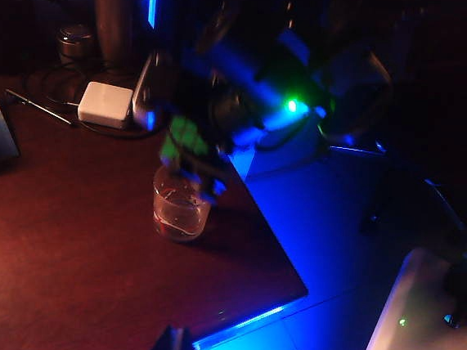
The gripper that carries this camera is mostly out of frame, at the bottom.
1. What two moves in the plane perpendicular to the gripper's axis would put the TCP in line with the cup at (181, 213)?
left: 3.2 cm, then down: 17.4 cm
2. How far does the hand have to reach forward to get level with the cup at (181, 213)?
32.0 cm
